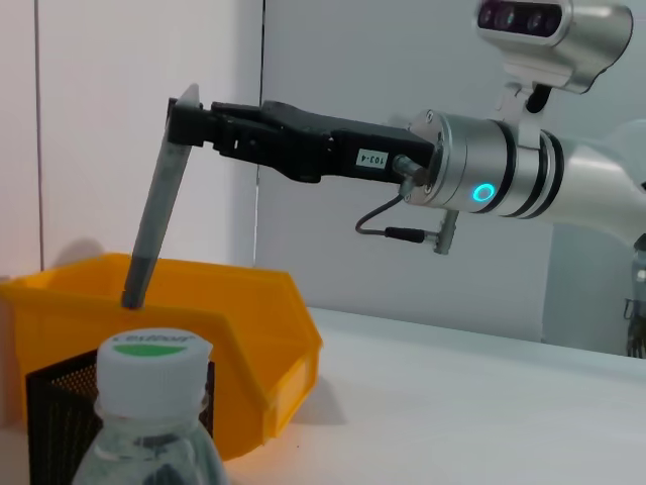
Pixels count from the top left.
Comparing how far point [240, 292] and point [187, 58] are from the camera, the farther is point [187, 58].
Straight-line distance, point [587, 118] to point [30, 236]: 2334 mm.
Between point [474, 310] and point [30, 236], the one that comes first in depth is point [30, 236].
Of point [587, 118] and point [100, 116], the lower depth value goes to point [100, 116].
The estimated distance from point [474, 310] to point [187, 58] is 485 mm.
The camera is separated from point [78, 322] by 446 mm.
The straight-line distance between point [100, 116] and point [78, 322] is 212 mm.
